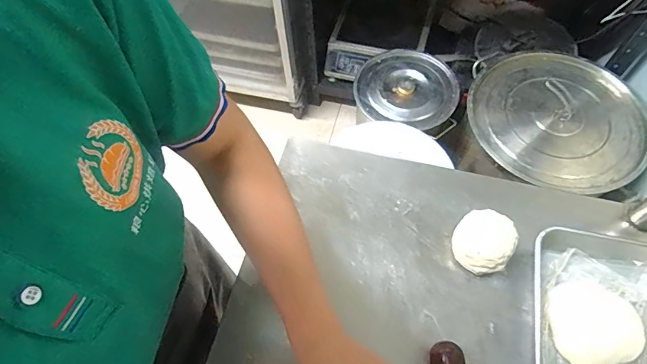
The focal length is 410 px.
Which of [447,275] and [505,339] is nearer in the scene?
[505,339]

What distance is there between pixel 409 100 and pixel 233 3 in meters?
0.635

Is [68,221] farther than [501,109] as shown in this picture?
No

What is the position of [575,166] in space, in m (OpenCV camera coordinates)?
(0.645, -0.039, 1.052)

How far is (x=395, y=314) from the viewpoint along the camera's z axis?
520 mm

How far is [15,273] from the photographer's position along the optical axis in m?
0.201

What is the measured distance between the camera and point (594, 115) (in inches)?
45.65

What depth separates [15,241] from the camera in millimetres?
196

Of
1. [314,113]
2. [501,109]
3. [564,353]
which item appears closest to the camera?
[564,353]

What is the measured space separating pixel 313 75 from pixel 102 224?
146.6 centimetres

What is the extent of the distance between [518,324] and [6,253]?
51.6 centimetres

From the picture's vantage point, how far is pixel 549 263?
53.0cm

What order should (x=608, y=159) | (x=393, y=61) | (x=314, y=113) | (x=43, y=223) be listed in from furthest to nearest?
(x=314, y=113) → (x=393, y=61) → (x=608, y=159) → (x=43, y=223)

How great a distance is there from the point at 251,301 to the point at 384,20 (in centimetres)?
145.2

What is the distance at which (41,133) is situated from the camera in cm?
20.6

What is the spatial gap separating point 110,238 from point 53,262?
3.2 cm

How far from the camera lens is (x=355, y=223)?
57.8cm

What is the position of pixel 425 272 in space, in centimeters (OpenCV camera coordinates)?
(13.5, 11.9, 54.1)

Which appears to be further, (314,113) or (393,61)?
(314,113)

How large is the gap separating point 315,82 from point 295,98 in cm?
11.5

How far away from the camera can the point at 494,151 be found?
3.624ft

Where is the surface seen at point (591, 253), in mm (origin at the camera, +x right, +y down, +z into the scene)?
(342, 92, 523)

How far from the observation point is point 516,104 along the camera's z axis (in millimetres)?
1174
